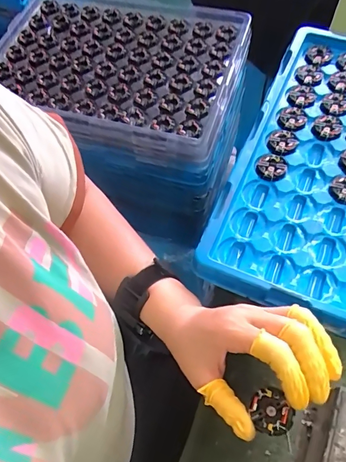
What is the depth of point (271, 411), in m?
0.264
